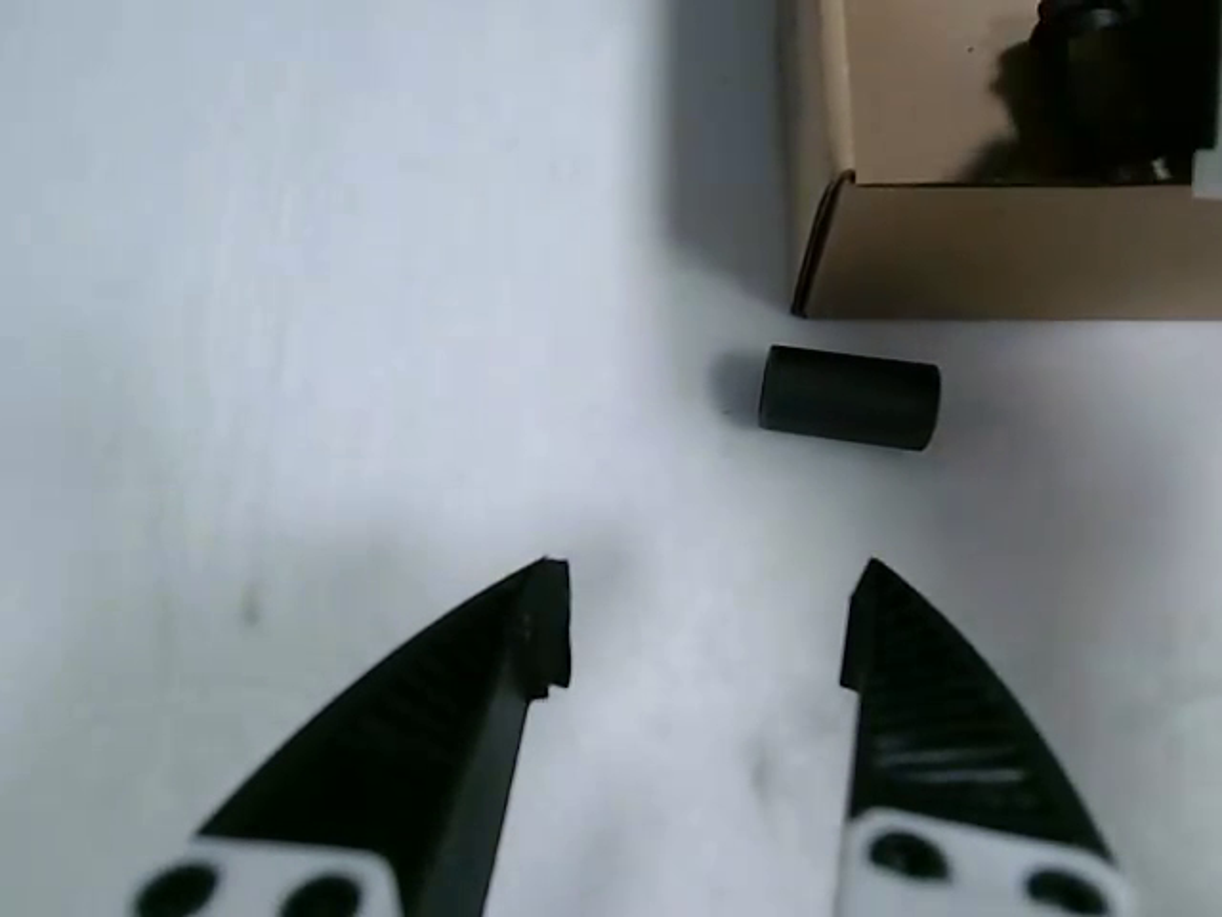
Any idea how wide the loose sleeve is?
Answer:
About 1.8 cm.
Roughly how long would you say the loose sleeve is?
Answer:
It's about 3.6 cm long.
